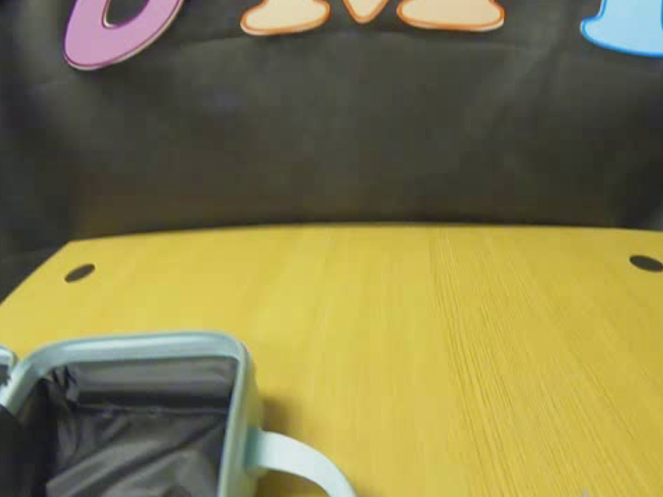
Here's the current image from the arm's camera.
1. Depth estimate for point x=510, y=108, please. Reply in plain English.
The camera is 22.4 in from point x=510, y=108.
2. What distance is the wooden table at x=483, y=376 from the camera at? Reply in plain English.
The camera is 13.3 in from the wooden table at x=483, y=376.
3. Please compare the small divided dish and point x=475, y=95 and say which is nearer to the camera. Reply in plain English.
I can't spot any small divided dish.
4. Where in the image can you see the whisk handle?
I can't spot any whisk handle.
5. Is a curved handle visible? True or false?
true
